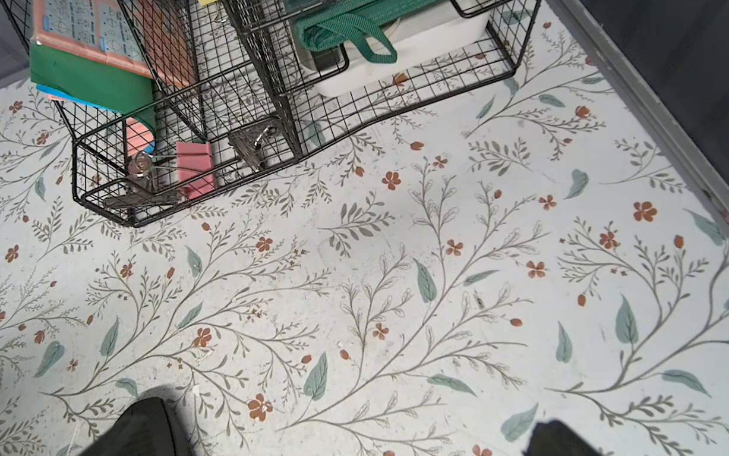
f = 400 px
**Question:** Let me check the distance from pixel (2, 411) to pixel (115, 50). (in millimeters)
**Answer:** 329 mm

**Question:** What's the camera's distance to pixel (527, 314)? (in millimeters)
**Answer:** 316 mm

**Question:** Where along the depth axis is pixel (2, 411), counting from the camera? (in millimeters)
**Answer:** 350 mm

**Question:** Estimate the camera's range to pixel (6, 334). (in millimeters)
**Answer:** 376 mm

**Question:** Give the depth of pixel (175, 315) relative to the camera. (in millimeters)
**Answer:** 357 mm

